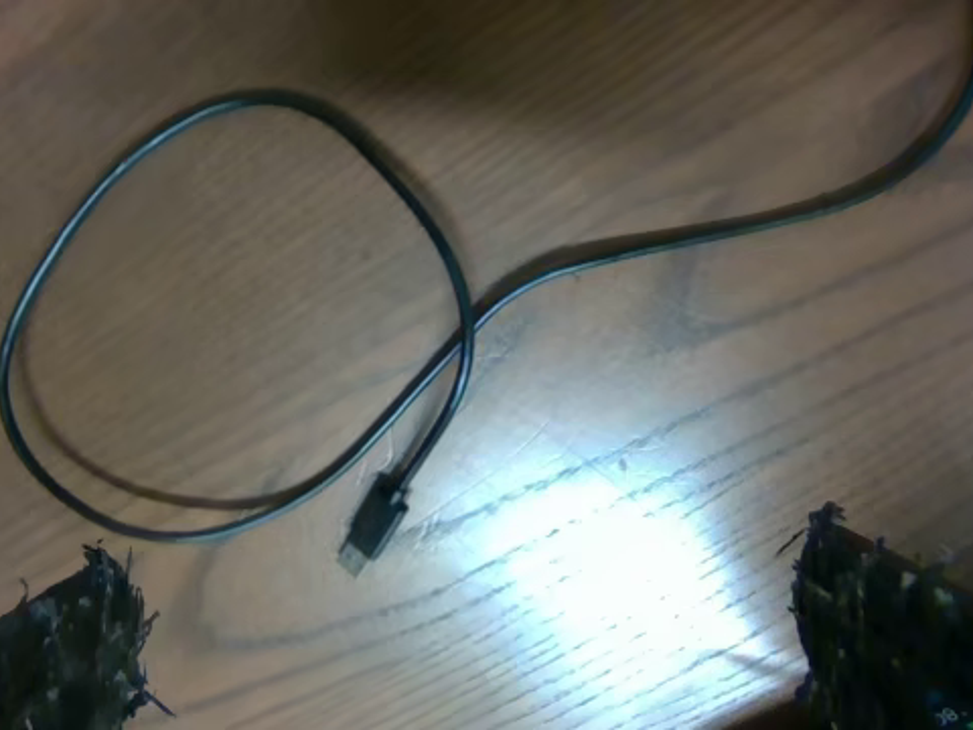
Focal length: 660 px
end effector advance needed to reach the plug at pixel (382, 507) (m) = 0.139
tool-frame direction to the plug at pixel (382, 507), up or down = down
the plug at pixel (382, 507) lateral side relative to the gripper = left
